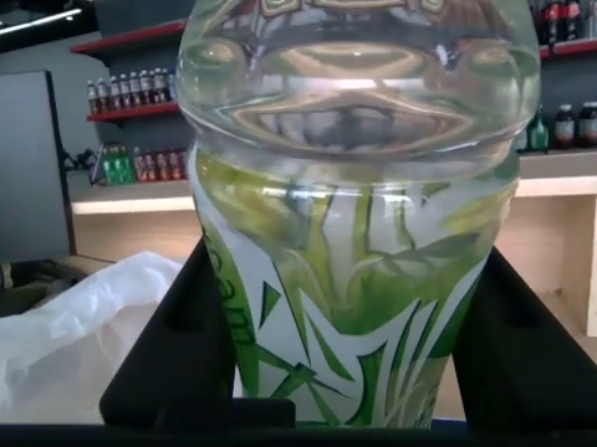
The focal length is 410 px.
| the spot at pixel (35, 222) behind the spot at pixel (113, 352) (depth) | 181 millimeters |
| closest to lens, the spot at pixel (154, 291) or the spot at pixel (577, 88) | the spot at pixel (154, 291) |
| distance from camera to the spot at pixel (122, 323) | 440 millimeters |
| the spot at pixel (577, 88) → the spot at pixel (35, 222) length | 1948 millimeters |
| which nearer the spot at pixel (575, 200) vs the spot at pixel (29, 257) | the spot at pixel (575, 200) |
